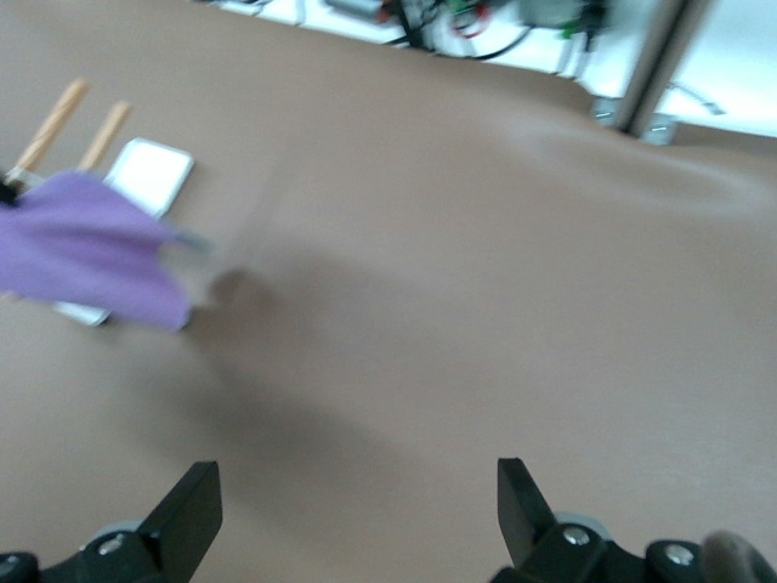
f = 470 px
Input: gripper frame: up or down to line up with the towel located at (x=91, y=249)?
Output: up
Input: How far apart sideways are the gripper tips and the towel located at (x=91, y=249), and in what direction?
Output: left: 23.1cm
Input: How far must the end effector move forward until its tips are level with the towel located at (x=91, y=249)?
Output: 22.7cm
